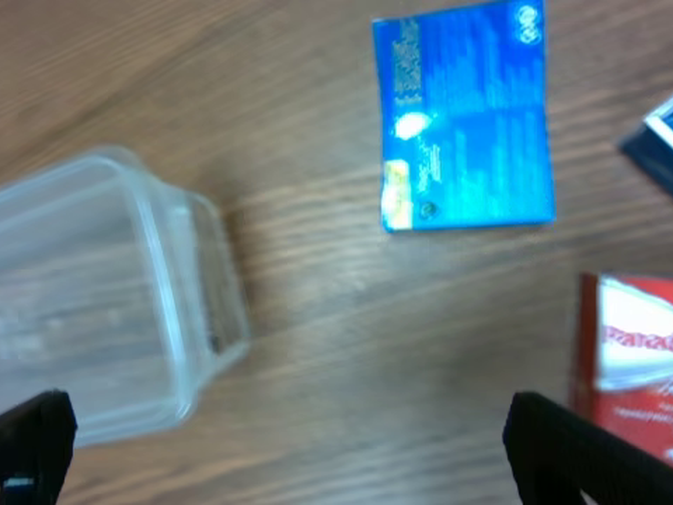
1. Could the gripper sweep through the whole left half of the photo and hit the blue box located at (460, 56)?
no
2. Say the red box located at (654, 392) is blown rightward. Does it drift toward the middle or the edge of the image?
the edge
